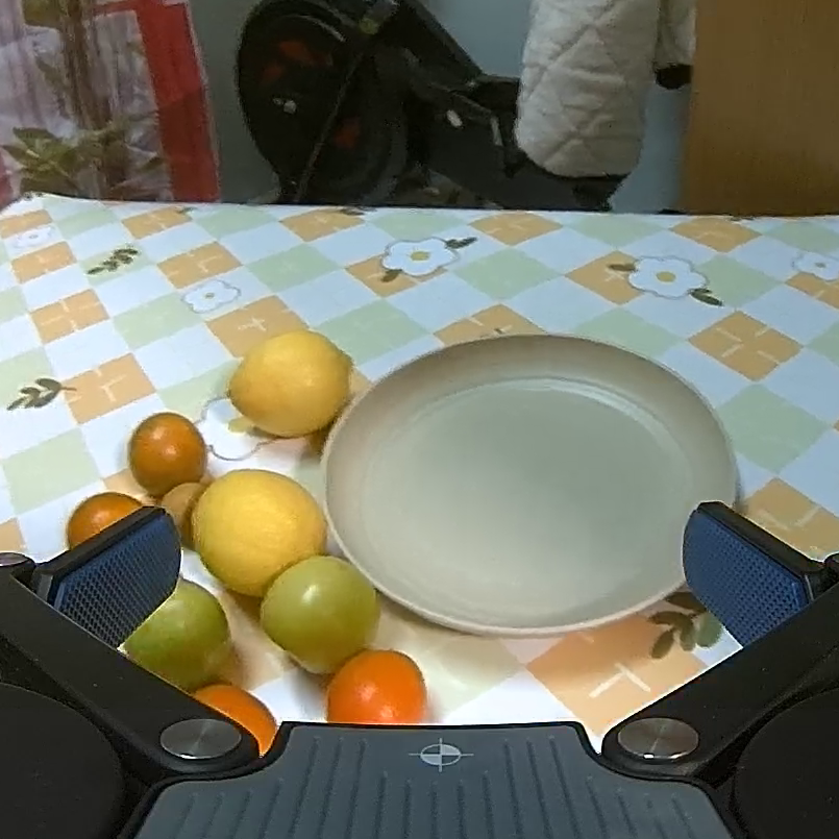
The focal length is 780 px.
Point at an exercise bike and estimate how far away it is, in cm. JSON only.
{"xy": [360, 96], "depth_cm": 136.9}
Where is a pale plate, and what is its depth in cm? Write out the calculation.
Position in the image: (516, 482)
Opposite edges: (324, 485), (736, 485)
Size in pixels = 736 - 324 = 412 px
Actual size ~ 19.2 cm
Depth = focal length * actual size / size in pixels = 780 * 19.2 / 412 = 36.3 cm
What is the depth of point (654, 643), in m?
0.298
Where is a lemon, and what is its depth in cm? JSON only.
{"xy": [255, 523], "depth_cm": 31.2}
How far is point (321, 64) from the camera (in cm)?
136.7
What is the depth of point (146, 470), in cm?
36.4
